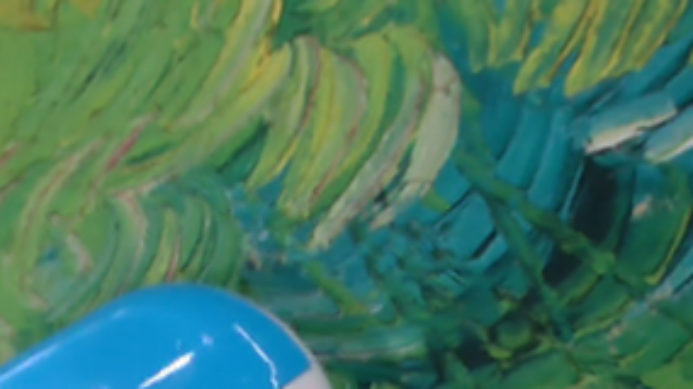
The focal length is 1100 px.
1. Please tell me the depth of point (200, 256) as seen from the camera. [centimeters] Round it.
31
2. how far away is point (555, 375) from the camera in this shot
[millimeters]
275
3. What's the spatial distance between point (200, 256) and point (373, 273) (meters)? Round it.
0.05
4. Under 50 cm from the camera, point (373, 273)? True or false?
True.
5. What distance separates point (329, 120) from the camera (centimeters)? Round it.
29
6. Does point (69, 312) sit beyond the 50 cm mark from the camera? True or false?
False.
